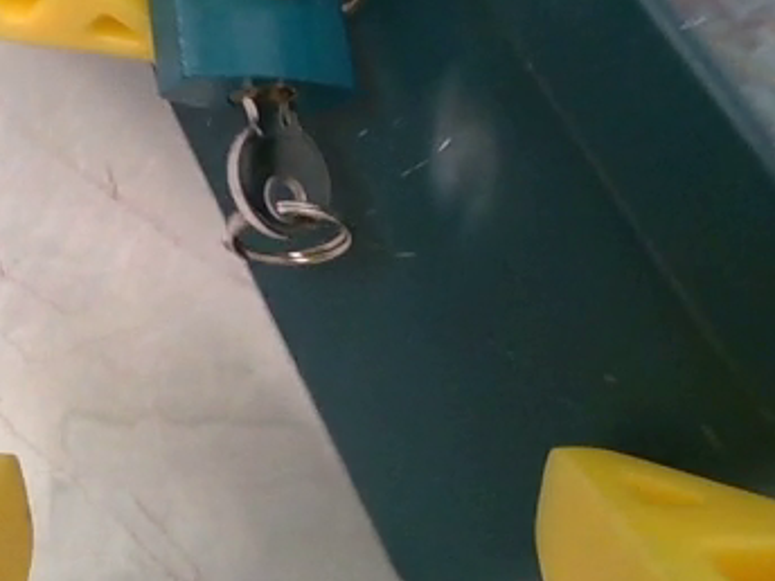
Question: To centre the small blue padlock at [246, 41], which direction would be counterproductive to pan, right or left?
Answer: Right

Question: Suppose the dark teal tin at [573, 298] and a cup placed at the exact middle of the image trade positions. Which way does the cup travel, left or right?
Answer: Right

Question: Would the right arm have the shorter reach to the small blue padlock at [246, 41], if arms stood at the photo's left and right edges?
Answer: No

